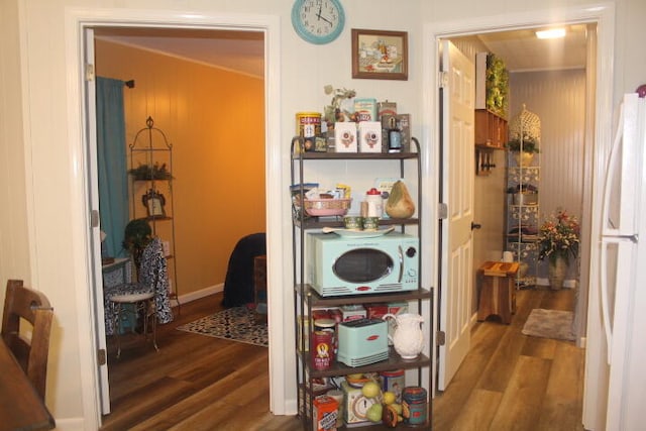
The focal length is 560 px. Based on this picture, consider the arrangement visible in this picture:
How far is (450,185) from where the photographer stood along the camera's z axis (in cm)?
320

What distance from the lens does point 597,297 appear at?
269 cm

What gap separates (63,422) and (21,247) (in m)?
0.91

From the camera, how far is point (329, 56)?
2.89m

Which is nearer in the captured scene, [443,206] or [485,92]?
[443,206]

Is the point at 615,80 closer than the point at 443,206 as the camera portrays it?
Yes

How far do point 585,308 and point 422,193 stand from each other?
6.12 feet

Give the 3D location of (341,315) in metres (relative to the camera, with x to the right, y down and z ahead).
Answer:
(0.09, 0.50, 2.77)

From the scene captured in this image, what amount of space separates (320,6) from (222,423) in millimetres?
2221

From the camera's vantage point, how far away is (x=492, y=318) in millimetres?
4867

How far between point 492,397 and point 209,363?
1.85 meters

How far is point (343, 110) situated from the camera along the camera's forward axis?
283 centimetres

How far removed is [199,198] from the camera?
5844 mm

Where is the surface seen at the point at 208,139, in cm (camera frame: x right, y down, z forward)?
(-122, -81, 594)

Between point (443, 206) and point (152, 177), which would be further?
point (152, 177)

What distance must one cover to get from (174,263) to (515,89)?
14.0ft

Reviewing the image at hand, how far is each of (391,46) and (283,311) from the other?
1.51 metres

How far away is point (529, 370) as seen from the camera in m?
3.65

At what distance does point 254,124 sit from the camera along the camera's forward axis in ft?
22.1

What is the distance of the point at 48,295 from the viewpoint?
2779 mm

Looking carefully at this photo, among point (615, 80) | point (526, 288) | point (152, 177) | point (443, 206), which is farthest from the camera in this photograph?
point (526, 288)

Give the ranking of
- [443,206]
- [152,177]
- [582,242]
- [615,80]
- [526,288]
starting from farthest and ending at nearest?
1. [526,288]
2. [152,177]
3. [582,242]
4. [443,206]
5. [615,80]

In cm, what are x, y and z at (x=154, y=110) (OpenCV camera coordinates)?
(-157, -98, 519)
